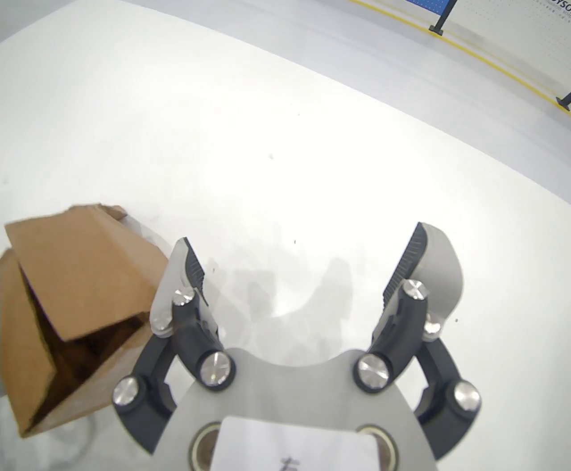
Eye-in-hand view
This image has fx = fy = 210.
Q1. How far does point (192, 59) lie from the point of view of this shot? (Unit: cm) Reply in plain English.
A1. The distance from the camera to point (192, 59) is 30.5 centimetres.

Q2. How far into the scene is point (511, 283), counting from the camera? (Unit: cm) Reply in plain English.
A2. In camera coordinates, point (511, 283) has a depth of 23.0 centimetres.

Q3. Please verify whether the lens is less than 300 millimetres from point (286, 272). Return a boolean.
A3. True

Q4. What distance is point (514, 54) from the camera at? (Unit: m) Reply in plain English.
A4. Looking through the camera, point (514, 54) is about 1.884 metres away.

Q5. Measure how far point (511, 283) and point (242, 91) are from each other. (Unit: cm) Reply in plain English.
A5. The Euclidean distance from point (511, 283) to point (242, 91) measures 40.6 centimetres.

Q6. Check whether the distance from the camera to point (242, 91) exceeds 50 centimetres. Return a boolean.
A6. False

